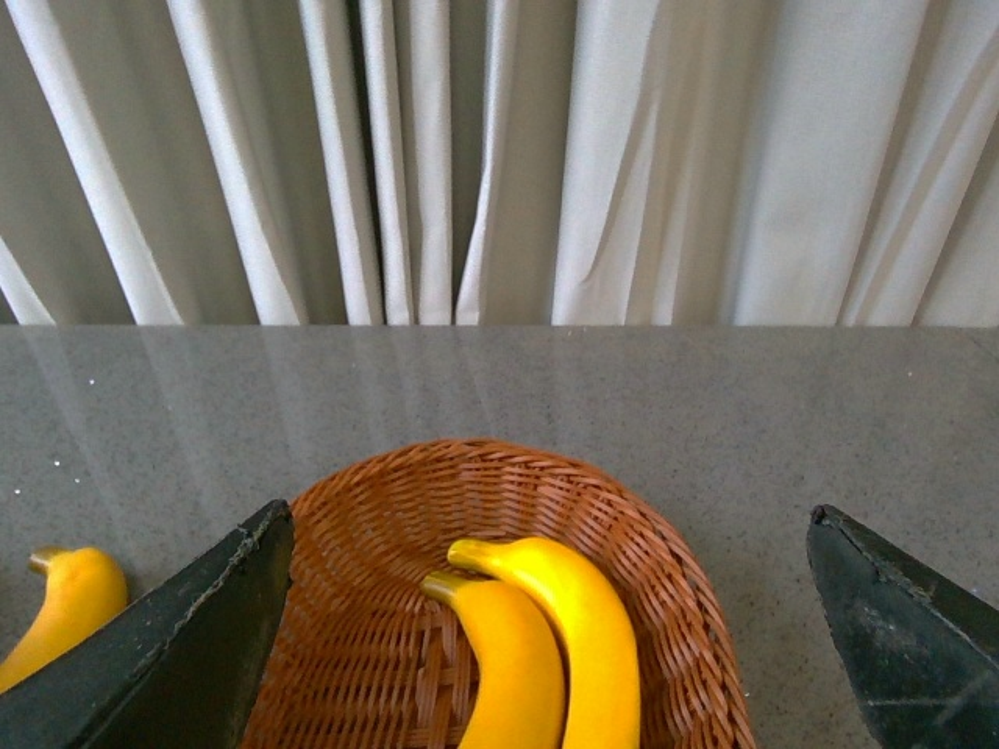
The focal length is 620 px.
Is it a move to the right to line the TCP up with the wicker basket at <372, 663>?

no

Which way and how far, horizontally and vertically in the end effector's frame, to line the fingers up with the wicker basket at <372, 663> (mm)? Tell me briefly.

Move the gripper 74 millimetres left and 216 millimetres down.

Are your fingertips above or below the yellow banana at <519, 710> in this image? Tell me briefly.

In the image, the fingertips are above the yellow banana at <519, 710>.

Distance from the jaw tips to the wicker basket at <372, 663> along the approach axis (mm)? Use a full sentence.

Moving straight along its axis, the tool tip reaches the level of the wicker basket at <372, 663> after 127 millimetres.

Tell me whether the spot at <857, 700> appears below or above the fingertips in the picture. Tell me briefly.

The spot at <857, 700> appears below the fingertips in the picture.

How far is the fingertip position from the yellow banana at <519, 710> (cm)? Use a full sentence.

Distance from the claw tips to the yellow banana at <519, 710> is estimated at 19.0 centimetres.

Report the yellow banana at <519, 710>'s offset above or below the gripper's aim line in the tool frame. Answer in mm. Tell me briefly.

It's 174 millimetres down.

